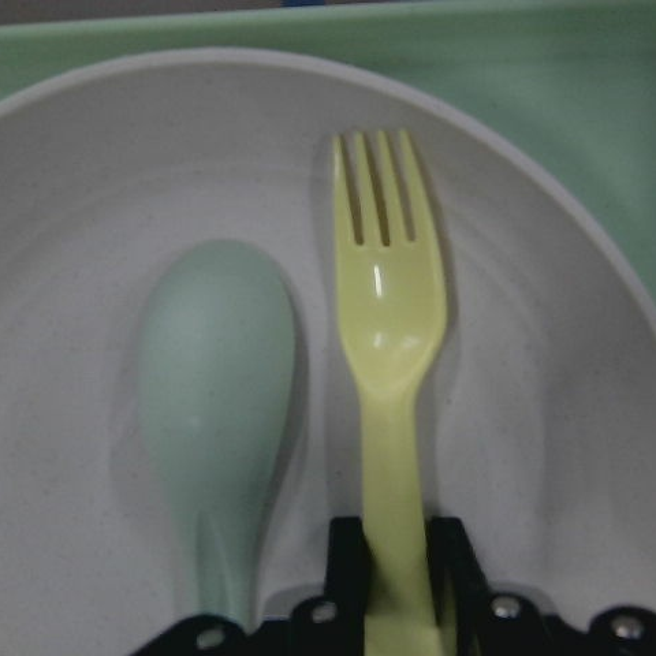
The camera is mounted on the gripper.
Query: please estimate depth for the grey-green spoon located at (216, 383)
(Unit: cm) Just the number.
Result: 13.9
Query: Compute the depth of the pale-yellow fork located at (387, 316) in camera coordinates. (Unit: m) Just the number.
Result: 0.140
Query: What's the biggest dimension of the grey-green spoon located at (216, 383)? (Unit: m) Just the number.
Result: 0.080
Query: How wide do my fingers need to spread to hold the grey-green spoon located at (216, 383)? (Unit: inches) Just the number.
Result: 1.3
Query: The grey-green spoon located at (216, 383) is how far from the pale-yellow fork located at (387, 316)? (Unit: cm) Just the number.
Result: 4.0
